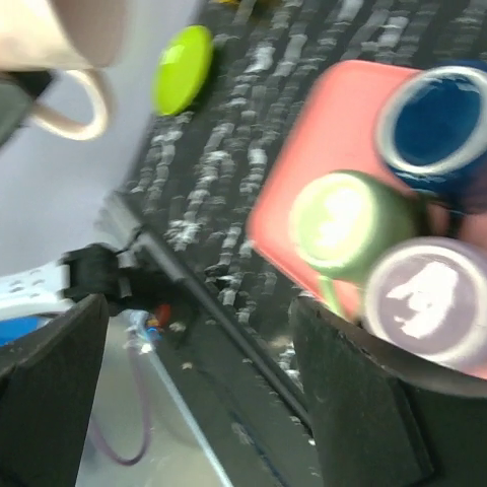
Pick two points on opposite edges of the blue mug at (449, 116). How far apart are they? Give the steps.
True span ~ 9.2 cm
Endpoints: (449, 64), (449, 206)
Span in pixels = 206 - 64 = 142 px
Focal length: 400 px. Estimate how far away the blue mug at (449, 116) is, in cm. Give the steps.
Depth = focal length * true span / span in pixels = 400 * 9.2 / 142 = 25.9 cm
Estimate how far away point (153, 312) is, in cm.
59.1
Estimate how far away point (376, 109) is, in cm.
37.8
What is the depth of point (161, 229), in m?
0.646
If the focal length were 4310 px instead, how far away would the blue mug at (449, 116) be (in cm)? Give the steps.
Depth = focal length * true span / span in pixels = 4310 * 9.2 / 142 = 279.2 cm
